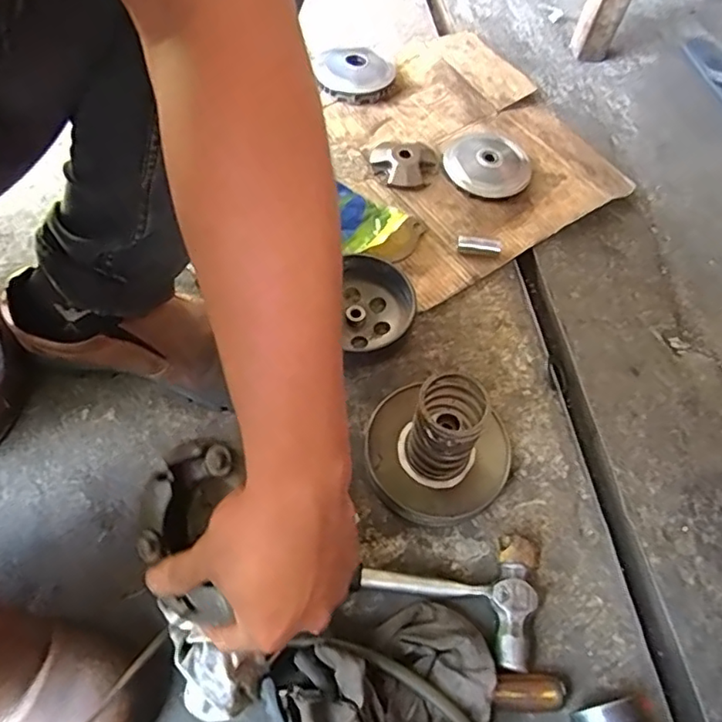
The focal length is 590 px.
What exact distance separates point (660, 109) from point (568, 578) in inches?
33.93

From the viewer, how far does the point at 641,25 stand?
3.845 ft

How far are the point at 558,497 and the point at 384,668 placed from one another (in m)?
0.23

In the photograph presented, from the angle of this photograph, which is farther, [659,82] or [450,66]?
[659,82]

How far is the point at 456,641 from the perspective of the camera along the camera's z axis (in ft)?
1.56

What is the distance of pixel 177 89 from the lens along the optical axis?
0.26 m

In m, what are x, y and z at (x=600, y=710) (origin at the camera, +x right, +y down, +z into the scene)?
(0.180, 0.263, 0.444)

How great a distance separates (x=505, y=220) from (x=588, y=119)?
13.98 inches

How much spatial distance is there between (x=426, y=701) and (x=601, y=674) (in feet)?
0.51

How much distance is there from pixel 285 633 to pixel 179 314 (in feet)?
1.06

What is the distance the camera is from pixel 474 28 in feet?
3.25

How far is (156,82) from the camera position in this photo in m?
0.28

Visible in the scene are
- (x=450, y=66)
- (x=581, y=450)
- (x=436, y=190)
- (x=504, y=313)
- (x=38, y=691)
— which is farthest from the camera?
(x=450, y=66)

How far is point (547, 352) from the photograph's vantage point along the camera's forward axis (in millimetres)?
659

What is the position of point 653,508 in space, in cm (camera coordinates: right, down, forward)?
(28.7, 14.5, 58.0)

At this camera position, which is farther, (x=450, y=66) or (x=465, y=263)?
(x=450, y=66)

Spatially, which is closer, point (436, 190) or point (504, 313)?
point (504, 313)

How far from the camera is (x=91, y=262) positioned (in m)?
0.48

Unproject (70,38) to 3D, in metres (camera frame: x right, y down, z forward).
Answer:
(-0.188, -0.208, 0.382)

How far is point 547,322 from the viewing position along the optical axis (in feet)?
2.25

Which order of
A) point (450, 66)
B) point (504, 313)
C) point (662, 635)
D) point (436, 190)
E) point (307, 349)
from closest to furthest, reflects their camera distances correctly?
point (307, 349) < point (662, 635) < point (504, 313) < point (436, 190) < point (450, 66)

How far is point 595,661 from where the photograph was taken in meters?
0.50

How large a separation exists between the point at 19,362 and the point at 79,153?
222 mm
